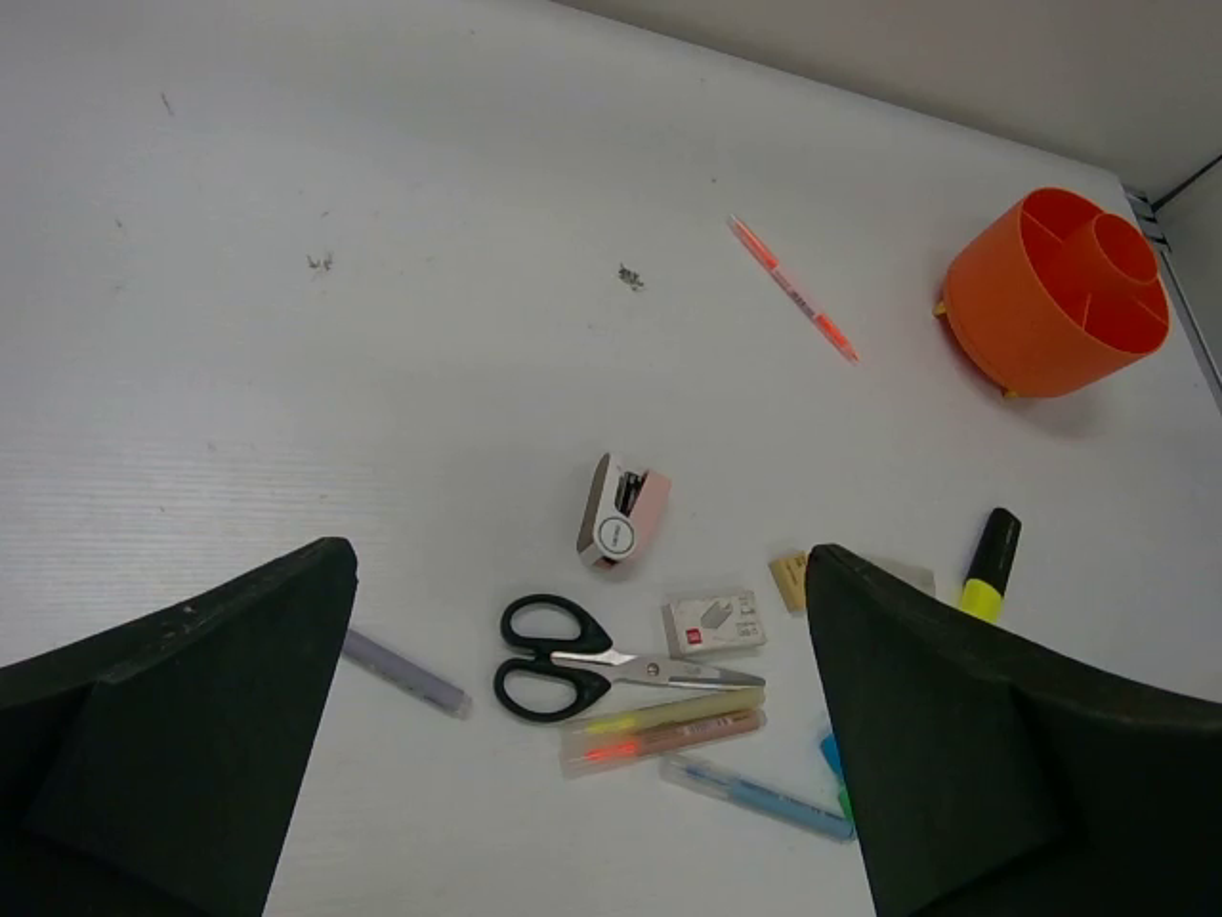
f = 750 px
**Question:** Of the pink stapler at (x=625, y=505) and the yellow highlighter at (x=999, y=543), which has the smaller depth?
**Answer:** The pink stapler is the nearer one.

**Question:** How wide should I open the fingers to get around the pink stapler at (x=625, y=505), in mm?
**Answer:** I'd say 40 millimetres.

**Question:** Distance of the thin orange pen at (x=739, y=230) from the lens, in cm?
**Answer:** The depth is 56.3 centimetres.

